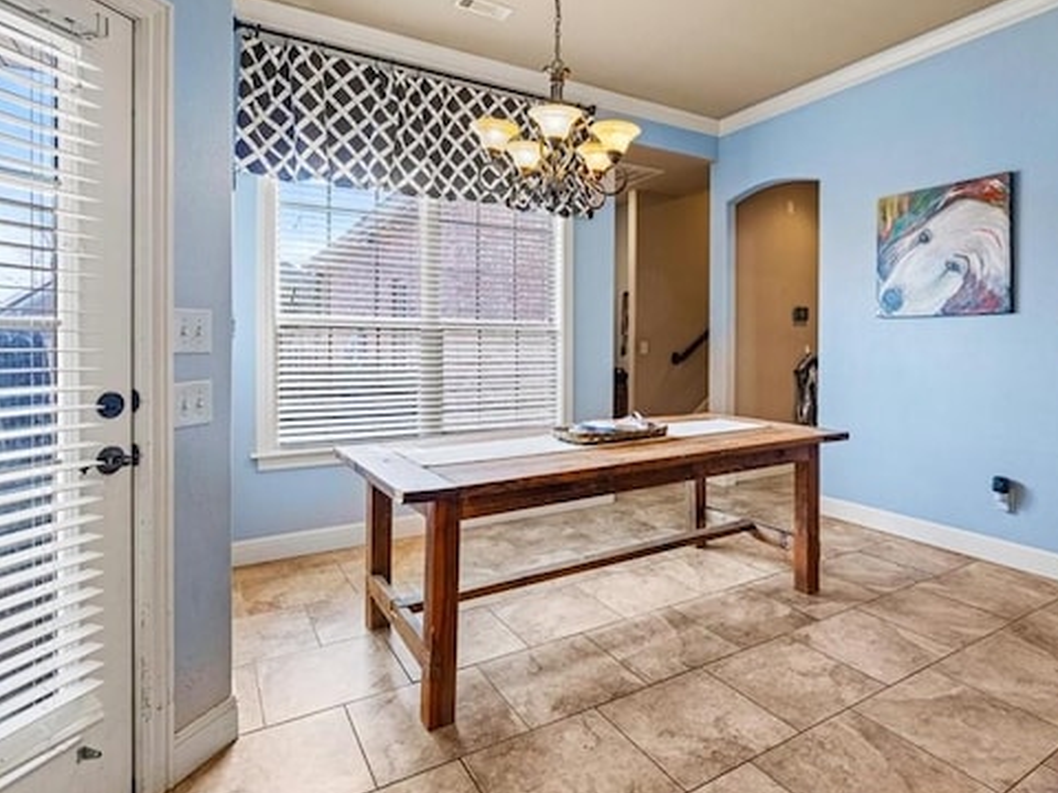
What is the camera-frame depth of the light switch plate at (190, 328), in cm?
176.8
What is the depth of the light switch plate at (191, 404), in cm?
177.5
